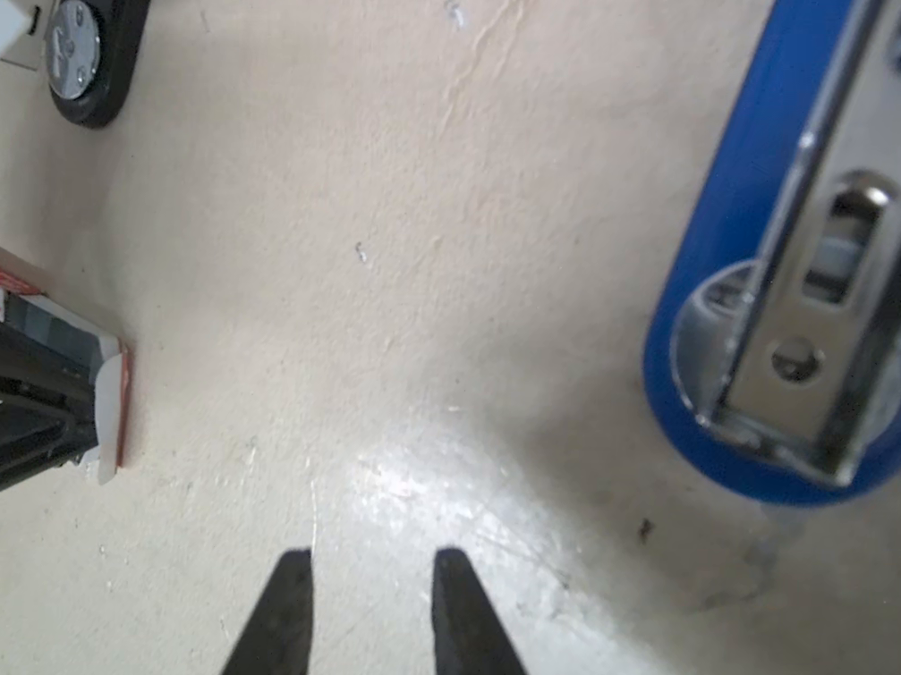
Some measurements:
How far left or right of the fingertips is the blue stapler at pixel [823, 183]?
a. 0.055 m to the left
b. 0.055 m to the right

b. 0.055 m to the right

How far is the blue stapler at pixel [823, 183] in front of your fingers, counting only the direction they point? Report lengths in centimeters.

0.5 cm

